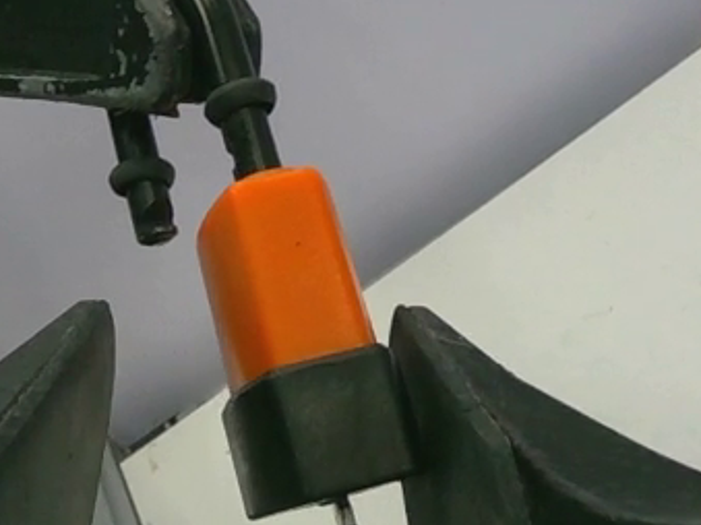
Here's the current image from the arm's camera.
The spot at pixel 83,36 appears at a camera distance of 5.3 inches.
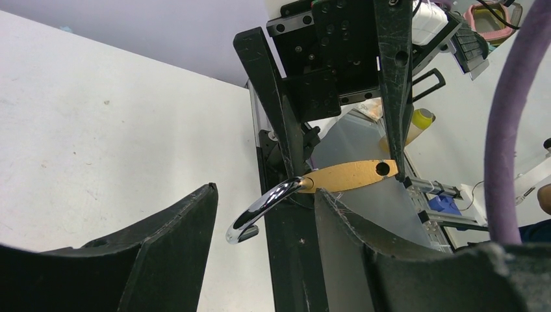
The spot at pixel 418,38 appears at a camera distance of 17.6 inches.
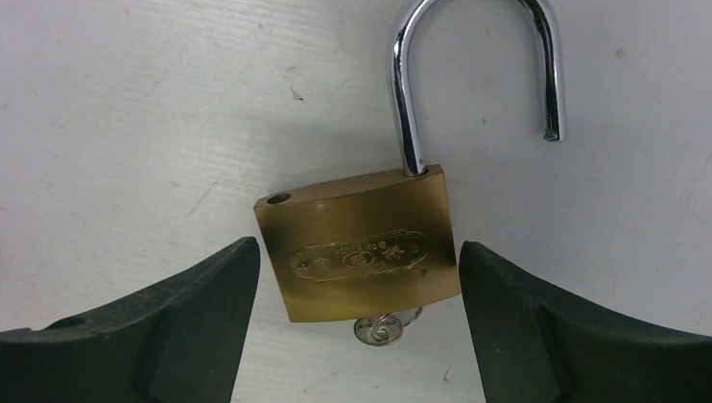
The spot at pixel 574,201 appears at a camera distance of 6.0 inches.
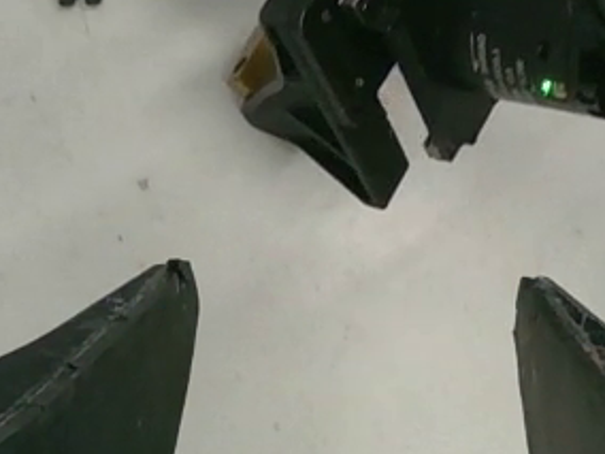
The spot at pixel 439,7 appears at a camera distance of 11.2 inches.
